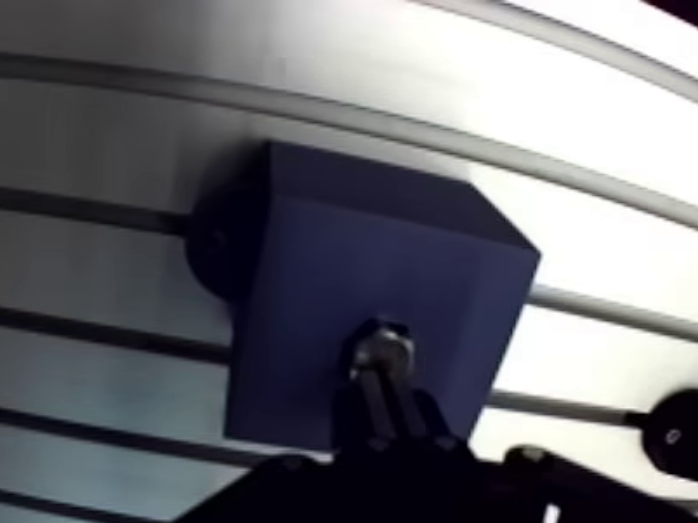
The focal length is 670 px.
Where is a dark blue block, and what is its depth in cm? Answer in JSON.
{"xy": [393, 247], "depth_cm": 16.7}
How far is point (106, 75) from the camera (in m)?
0.218
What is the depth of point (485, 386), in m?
0.186
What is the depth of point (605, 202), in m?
0.231
